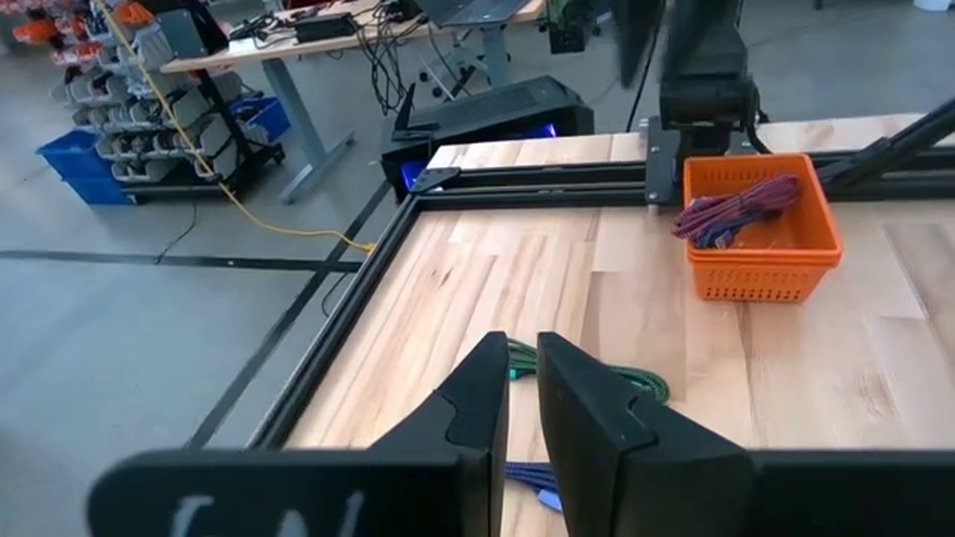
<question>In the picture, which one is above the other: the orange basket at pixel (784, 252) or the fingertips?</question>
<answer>The orange basket at pixel (784, 252)</answer>
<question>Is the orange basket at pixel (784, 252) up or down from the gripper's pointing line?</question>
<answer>Down</answer>
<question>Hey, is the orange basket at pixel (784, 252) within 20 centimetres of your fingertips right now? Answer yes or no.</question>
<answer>No</answer>
